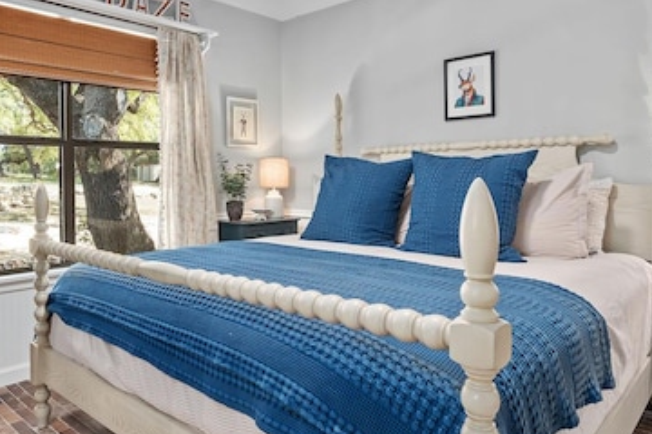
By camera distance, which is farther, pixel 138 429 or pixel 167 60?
pixel 167 60

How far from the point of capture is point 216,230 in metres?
3.88

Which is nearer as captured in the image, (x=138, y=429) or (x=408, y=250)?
(x=138, y=429)

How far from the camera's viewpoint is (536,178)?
301cm

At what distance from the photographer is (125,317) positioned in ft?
6.02

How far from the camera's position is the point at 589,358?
1643 mm

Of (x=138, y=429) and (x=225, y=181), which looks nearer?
(x=138, y=429)

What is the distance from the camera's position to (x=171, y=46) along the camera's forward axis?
11.6 feet

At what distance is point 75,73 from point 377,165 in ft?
6.28

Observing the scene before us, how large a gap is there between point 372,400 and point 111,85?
2923 mm

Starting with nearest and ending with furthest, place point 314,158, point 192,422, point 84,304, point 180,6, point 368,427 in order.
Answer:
1. point 368,427
2. point 192,422
3. point 84,304
4. point 180,6
5. point 314,158

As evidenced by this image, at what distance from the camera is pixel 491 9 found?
132 inches

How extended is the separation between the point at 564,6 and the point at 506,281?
6.47 feet

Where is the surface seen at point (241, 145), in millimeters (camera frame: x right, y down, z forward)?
(-684, -577, 4225)

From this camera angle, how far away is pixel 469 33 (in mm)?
3456

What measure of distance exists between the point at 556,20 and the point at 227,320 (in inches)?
104

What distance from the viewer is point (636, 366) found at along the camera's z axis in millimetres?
2140

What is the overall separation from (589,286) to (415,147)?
183cm

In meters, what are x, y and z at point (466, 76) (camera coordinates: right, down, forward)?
(0.88, -0.90, 3.47)

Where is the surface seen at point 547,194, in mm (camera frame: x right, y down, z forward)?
(1041, -114, 2637)

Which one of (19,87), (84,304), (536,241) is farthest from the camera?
(19,87)

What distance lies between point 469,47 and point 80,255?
2.65 m

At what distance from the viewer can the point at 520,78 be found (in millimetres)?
3275
